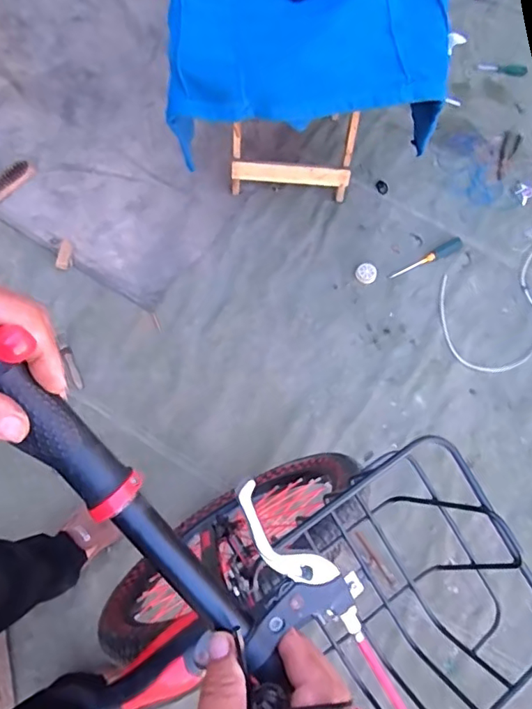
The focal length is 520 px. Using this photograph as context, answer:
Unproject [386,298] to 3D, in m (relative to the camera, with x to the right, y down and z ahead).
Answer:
(0.299, -0.138, 1.295)

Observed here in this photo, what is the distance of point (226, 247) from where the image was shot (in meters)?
1.338

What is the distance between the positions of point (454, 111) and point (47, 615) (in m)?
1.573

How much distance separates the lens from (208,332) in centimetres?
126.9

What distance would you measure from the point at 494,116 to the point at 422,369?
0.754m

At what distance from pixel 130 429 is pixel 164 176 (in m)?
0.685

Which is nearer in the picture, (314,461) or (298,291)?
(314,461)

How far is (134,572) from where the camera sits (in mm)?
981

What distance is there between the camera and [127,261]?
133.6 centimetres

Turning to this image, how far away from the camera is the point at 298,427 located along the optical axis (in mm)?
1206

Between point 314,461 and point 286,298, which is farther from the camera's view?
point 286,298

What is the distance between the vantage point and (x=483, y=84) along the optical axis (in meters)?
1.463

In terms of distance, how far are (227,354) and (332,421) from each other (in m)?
0.295

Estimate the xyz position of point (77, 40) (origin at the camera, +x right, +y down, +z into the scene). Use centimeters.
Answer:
(-55.2, -92.0, 152.6)

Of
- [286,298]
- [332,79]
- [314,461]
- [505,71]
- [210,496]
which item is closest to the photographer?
[332,79]

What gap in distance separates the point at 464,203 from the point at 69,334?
105.8 cm

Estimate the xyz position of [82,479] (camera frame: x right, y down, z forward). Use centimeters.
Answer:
(-10.1, 6.9, 28.8)

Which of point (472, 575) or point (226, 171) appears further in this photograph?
point (226, 171)

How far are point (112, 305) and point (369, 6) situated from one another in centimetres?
84.4

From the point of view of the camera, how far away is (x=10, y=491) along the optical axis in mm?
1183

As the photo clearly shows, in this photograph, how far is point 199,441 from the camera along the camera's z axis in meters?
1.196

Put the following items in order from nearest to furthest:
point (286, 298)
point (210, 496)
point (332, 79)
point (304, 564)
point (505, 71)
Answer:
point (304, 564) < point (332, 79) < point (210, 496) < point (286, 298) < point (505, 71)

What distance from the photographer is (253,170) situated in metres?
1.301
